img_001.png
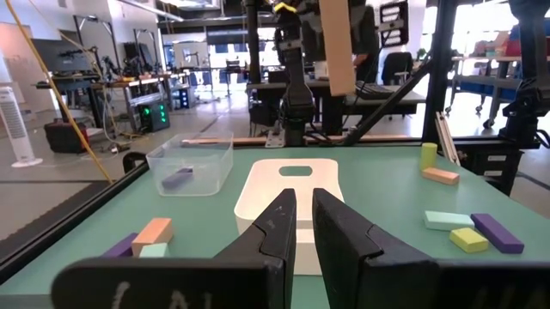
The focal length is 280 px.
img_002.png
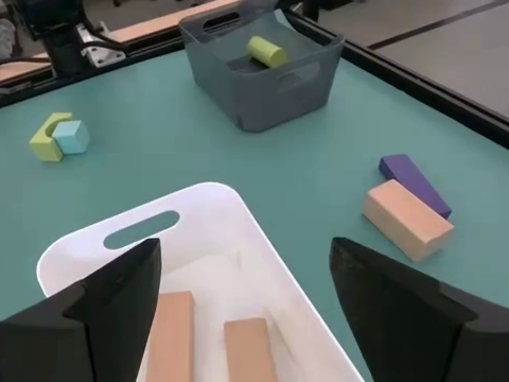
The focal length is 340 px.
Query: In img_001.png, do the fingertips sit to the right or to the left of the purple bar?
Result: left
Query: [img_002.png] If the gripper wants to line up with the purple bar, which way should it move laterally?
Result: right
